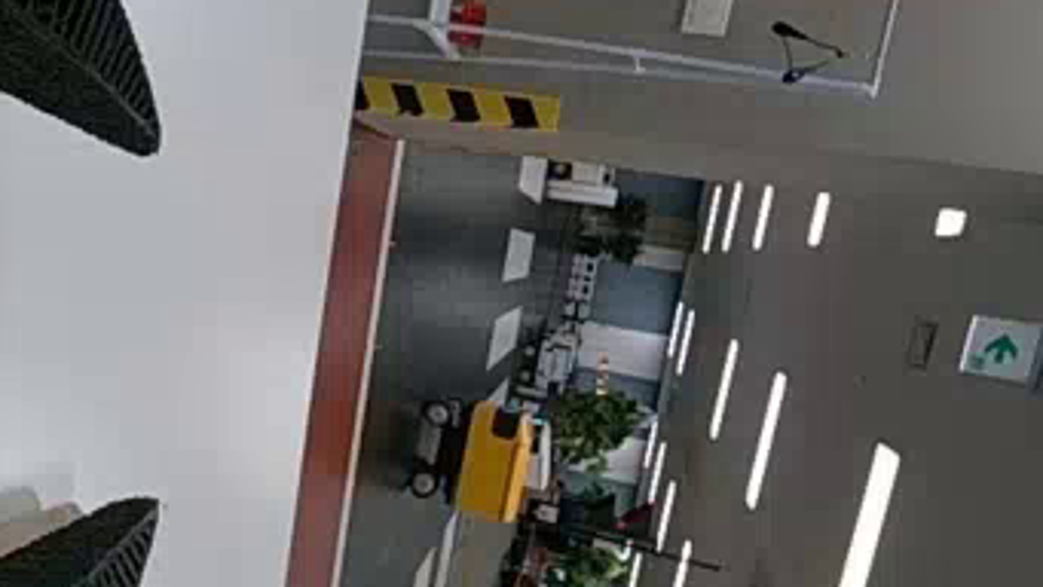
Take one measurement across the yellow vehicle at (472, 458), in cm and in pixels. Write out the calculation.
True span ≈ 73.7 cm
Edges: (462, 511), (484, 403)
Span in the image = √((484 - 462)² + (511 - 403)²) = 110 px
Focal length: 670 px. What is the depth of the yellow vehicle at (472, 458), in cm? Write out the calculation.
Distance from the camera = focal length × true span / span in the image = 670 × 73.7 / 110 = 448.9 cm
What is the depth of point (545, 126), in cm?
205.4
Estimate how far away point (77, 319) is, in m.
0.324
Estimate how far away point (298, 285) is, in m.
0.545
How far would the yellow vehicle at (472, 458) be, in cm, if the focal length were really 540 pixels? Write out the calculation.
Distance from the camera = focal length × true span / span in the image = 540 × 73.7 / 110 = 361.8 cm
